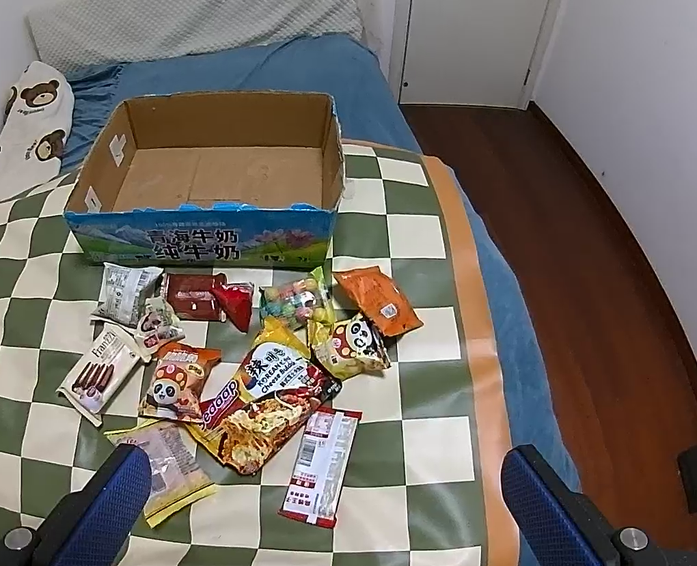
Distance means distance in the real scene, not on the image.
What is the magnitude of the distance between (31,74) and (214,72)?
2.667 feet

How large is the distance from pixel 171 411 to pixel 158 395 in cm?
2.6

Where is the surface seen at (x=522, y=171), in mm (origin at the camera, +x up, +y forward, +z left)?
(577, 1963, -878)

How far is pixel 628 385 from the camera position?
132.7 cm

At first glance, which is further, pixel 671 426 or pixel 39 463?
pixel 671 426

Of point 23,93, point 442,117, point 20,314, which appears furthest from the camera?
point 442,117

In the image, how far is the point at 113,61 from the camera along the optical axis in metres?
1.532

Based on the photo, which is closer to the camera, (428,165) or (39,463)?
(39,463)

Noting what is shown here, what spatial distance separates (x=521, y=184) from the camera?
6.232ft

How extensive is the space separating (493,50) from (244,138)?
1922 mm

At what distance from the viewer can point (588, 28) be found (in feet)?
5.215

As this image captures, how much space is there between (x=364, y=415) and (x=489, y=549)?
24.0 centimetres

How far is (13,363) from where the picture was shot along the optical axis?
1.570 ft

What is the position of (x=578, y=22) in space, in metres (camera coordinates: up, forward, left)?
(1.382, 1.645, -1.194)

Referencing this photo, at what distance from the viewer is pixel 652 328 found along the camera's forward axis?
4.882ft

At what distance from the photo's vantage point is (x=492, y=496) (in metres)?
0.455

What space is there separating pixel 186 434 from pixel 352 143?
56.6cm

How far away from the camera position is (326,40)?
65.57 inches

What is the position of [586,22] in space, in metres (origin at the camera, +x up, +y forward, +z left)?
(1.350, 1.587, -1.207)

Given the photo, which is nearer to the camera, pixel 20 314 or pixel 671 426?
pixel 20 314

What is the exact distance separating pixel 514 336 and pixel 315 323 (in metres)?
0.295

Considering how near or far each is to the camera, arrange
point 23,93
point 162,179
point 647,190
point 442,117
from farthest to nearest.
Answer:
1. point 442,117
2. point 647,190
3. point 23,93
4. point 162,179

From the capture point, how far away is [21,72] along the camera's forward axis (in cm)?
127.4
